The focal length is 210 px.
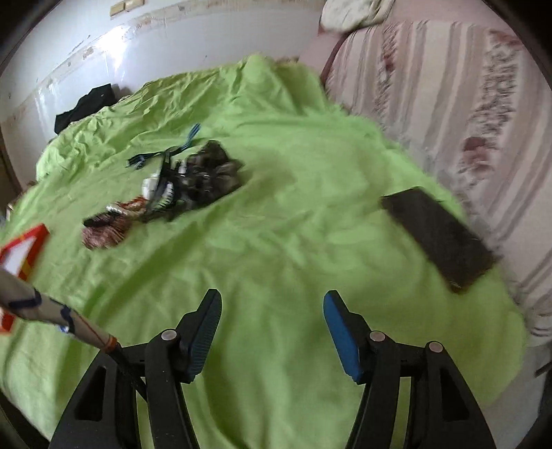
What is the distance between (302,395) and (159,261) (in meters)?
0.185

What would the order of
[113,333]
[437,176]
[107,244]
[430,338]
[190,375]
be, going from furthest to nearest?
[437,176]
[107,244]
[113,333]
[430,338]
[190,375]

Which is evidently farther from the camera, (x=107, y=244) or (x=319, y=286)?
(x=107, y=244)

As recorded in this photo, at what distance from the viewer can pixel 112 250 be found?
0.226 metres

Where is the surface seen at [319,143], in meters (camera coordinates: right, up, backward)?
(0.087, 0.173, -0.355)

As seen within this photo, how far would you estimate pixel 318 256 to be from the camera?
0.194 metres

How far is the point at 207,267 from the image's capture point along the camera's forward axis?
0.198 metres

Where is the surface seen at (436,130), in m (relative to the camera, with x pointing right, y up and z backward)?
(0.253, 0.167, -0.222)

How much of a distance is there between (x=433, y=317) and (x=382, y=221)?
4.97 inches

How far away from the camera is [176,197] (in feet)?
0.850

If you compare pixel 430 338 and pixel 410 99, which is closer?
pixel 430 338

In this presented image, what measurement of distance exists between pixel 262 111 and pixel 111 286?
0.458 m

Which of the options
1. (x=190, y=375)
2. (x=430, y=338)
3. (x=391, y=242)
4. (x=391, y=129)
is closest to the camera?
(x=190, y=375)

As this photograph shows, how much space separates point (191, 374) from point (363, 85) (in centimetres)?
56.4

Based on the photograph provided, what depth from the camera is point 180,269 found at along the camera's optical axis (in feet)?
0.653

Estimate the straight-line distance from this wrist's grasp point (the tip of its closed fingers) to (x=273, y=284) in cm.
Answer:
4.7

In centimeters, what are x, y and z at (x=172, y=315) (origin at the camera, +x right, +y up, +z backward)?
(-8.6, -6.7, -15.9)

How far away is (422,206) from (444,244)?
6.8cm

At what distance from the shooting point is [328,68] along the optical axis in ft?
1.542

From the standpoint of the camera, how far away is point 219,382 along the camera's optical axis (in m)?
0.120

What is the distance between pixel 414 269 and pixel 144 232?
1.049 feet

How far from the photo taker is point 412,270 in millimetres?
165

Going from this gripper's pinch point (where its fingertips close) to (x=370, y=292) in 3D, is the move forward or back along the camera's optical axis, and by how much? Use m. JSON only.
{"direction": "forward", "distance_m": 0.026}

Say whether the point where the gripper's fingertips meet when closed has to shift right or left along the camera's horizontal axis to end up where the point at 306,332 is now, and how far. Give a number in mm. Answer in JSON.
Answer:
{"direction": "right", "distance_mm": 23}

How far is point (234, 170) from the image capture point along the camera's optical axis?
28.3cm

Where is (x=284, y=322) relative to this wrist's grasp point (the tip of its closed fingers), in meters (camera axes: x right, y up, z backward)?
(0.007, -0.026, -0.019)

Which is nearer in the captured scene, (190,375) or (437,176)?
(190,375)
